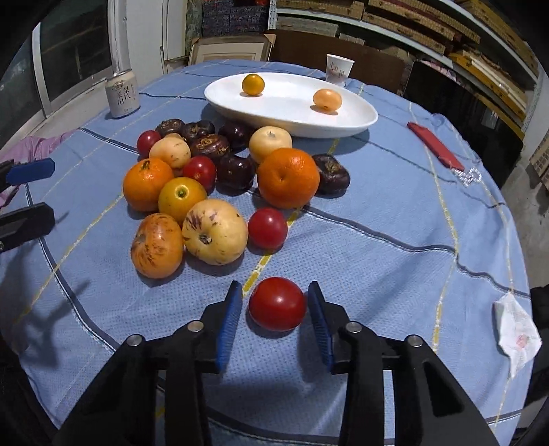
Question: With axes x right, y up, z backward, give the vector in cm that goes from the camera to the paper cup.
Answer: (15.8, 40.8, -39.0)

